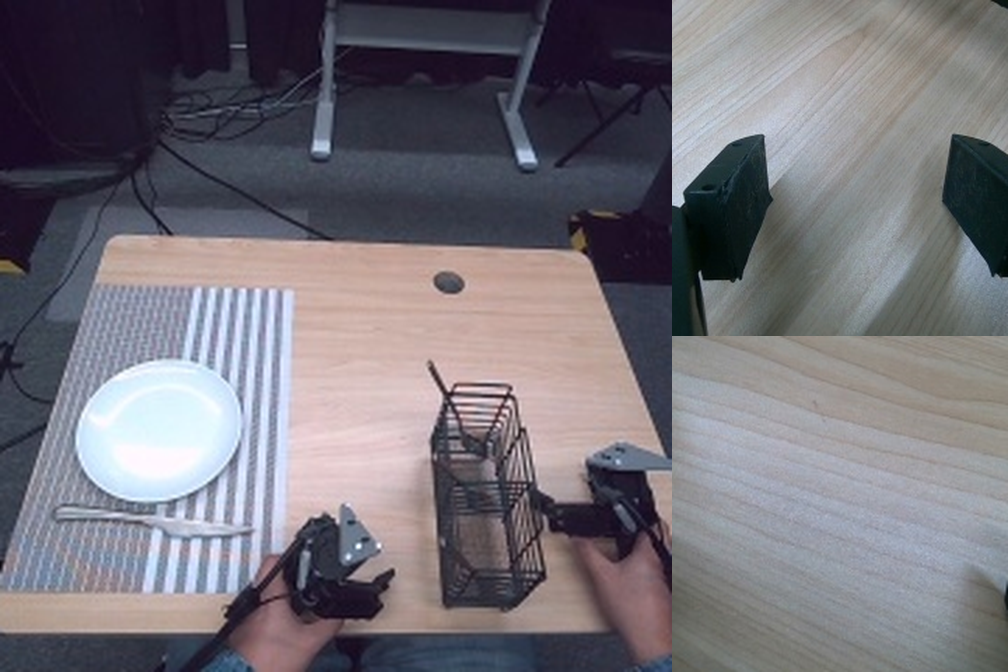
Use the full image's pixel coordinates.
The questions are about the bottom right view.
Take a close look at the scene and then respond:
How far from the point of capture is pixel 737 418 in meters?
0.130

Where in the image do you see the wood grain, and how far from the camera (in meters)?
(830,590), 0.107 meters

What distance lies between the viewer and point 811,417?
133mm

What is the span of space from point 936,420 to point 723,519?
7.7 centimetres

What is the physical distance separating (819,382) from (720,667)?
0.319ft

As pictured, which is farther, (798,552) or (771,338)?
(771,338)

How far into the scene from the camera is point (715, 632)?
99mm

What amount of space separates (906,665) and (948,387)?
94 millimetres

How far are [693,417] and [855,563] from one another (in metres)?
0.072

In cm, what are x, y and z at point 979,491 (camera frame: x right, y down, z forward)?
(4.2, -0.4, 12.6)

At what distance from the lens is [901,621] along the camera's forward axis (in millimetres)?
106

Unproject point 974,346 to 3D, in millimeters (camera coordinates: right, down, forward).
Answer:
(50, -59, 155)

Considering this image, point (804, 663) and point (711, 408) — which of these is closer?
point (804, 663)

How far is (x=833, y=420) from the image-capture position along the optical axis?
0.133 m

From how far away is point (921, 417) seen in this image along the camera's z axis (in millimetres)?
137

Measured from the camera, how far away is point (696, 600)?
0.335 feet

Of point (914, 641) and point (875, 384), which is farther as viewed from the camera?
point (875, 384)

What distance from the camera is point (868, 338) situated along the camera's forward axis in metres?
0.152
